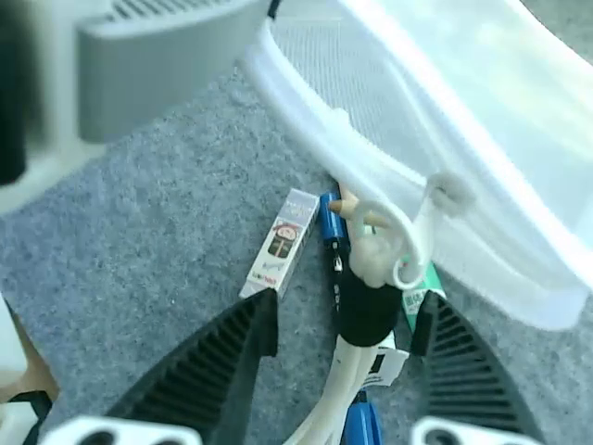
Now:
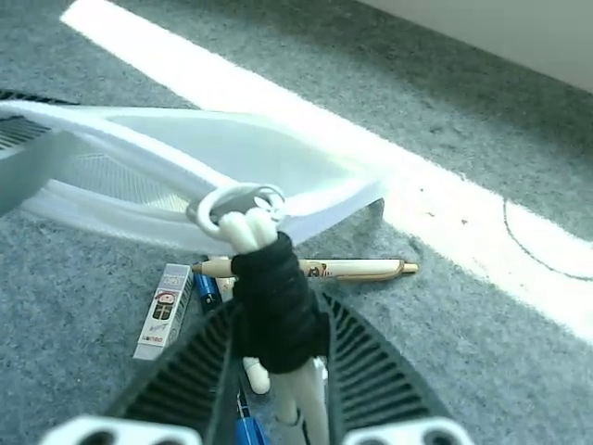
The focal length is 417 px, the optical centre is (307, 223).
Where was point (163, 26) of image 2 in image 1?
out of view
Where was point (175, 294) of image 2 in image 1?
[298, 229]
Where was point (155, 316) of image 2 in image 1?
[270, 251]
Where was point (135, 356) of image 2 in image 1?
[241, 294]
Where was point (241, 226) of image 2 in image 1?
moved
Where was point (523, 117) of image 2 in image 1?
out of view
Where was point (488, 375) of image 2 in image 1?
out of view
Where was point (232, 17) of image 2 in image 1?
out of view
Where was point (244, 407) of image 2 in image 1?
[360, 388]
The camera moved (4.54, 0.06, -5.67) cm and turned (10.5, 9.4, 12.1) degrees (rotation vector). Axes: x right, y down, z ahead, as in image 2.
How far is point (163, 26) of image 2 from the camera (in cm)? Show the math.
Match in image 1: out of view, so can't triangulate
Depth ≈ 43.2 cm
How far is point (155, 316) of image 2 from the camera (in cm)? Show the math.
Match in image 1: (270, 251)
Lens distortion: small
Without the rotation = (270, 251) rotated by (-10.5, -9.4, -12.1) degrees = (213, 346)
Parallax in x = 213 - 155 = 58 px
Pixels from centre = 213 - 307 = -94 px
Depth = (focal length · move right - pixels from centre · move ahead) / parallax = (417 · 4.54 - (-94) · (-5.67)) / 58 = (1893.18 - 532.98) / 58 = 1360.2 / 58 = 23.5 cm
